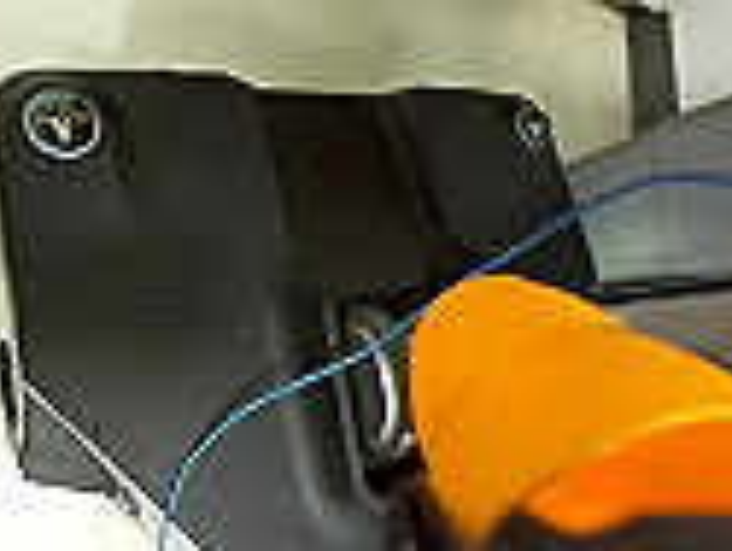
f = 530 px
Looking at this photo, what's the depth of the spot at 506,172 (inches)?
25.8 inches
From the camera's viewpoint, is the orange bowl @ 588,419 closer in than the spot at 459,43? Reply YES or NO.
YES
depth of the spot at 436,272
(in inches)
23.2 inches
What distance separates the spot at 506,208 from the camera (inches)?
25.2 inches
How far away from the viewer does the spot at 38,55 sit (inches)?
26.0 inches
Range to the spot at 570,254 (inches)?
26.9 inches
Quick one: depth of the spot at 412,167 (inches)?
24.1 inches
